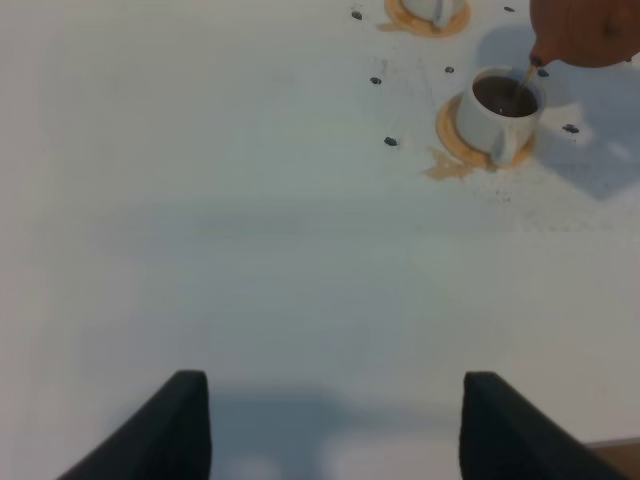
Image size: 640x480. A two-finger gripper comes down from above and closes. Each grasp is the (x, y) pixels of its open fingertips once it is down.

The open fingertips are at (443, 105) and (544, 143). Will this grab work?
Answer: Yes

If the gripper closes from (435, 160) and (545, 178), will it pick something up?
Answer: No

